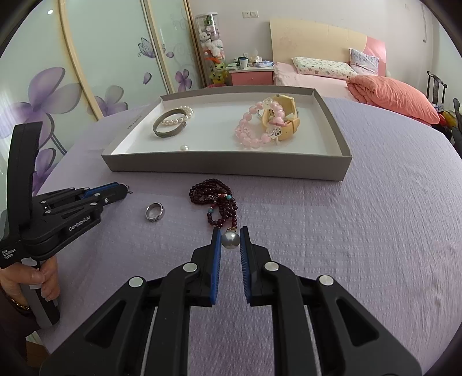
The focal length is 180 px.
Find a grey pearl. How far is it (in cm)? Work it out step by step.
Pixel: (230, 239)
Endpoints: (230, 230), (230, 249)
Size in pixels = 249 - 230 = 19 px
Real size ≈ 1.3 cm
Depth = focal length · real size / size in pixels = 180 · 1.3 / 19 = 12.3 cm
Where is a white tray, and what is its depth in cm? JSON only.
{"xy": [223, 110], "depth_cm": 30.1}
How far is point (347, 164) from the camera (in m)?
0.148
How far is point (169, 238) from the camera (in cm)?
15.6
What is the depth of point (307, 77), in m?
1.256
